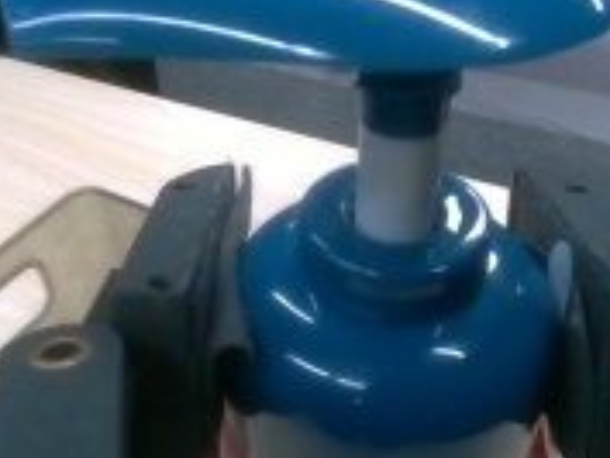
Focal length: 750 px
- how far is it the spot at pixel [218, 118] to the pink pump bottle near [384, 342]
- about 45.2 centimetres
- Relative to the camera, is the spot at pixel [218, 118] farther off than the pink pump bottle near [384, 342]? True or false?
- true
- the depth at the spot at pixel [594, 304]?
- about 7.4 centimetres
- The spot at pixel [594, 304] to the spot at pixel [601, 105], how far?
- about 166.1 centimetres
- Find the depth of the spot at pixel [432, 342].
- about 6.9 centimetres
